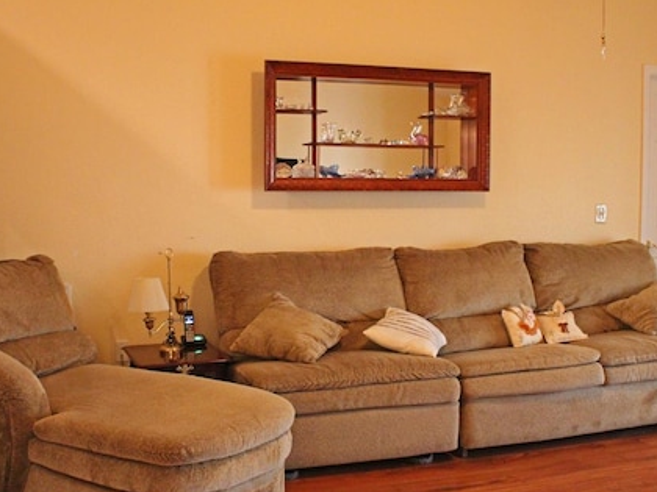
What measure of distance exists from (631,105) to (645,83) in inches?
6.8

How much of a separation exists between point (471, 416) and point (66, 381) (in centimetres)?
183

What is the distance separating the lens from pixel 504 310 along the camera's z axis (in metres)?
4.14

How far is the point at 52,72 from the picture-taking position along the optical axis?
3801 millimetres

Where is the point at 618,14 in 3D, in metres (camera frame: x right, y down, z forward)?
(1.83, -1.46, 4.89)

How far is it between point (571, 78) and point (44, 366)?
3.50 m

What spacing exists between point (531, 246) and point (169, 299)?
6.85 ft

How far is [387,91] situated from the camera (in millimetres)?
4297

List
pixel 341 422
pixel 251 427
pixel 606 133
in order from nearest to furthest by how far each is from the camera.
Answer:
pixel 251 427 → pixel 341 422 → pixel 606 133

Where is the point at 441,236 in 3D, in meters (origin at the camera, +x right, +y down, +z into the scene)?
(0.67, -0.06, 4.55)

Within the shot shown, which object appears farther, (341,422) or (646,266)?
(646,266)

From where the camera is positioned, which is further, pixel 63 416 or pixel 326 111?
pixel 326 111

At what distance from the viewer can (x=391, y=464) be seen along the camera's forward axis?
11.7ft

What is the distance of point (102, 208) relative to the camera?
3.91 metres

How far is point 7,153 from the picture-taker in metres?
3.76

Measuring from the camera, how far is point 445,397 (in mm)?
3530

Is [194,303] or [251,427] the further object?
[194,303]

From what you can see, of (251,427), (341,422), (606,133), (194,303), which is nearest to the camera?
(251,427)

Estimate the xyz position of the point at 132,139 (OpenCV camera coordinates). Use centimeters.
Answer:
(-101, -55, 394)

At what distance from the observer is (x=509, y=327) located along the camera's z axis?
4048 mm

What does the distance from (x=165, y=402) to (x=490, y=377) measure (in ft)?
5.28

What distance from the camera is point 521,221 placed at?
15.5ft

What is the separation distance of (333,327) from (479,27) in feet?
6.90
